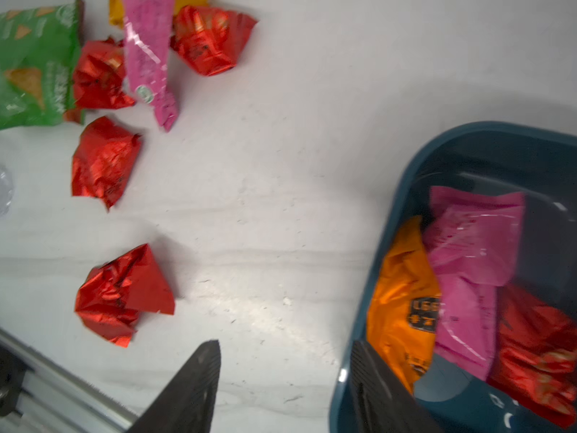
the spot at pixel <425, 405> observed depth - 213 millimeters
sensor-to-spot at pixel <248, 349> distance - 243 millimeters
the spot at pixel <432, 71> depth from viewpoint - 214 millimeters
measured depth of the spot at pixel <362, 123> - 224 millimeters
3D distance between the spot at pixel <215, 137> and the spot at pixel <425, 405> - 306 millimeters
